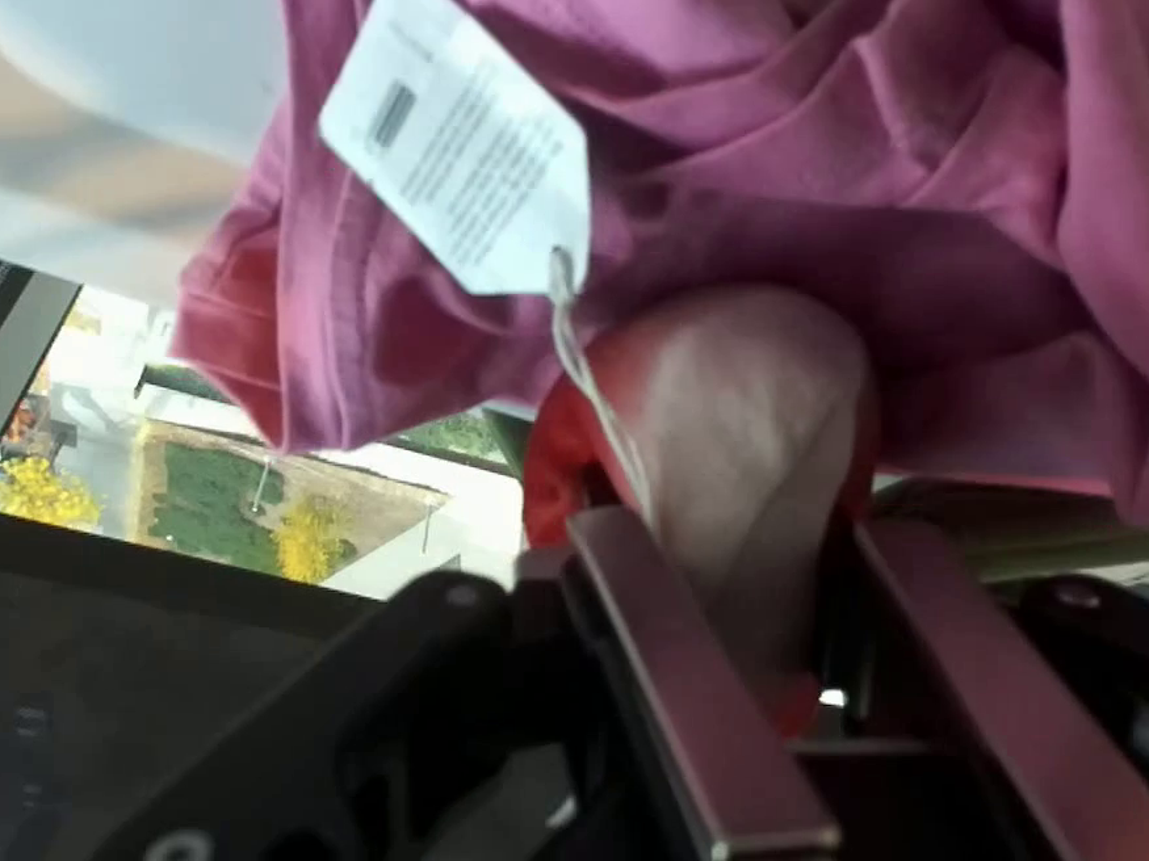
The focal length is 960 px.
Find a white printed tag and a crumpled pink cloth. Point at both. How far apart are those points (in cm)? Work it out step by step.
White printed tag: at (470, 141), depth ≈ 14.3 cm
Crumpled pink cloth: at (944, 112), depth ≈ 12.7 cm
Difference across the image ≈ 6.3 cm
Depth difference = 14.3 - 12.7 = 1.6 cm
Distance = sqrt(difference across the image^2 + depth difference^2) = sqrt(6.3^2 + 1.6^2) = 6.5 cm
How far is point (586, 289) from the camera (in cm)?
14.5
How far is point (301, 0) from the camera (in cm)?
14.8
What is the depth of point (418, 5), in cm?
13.7
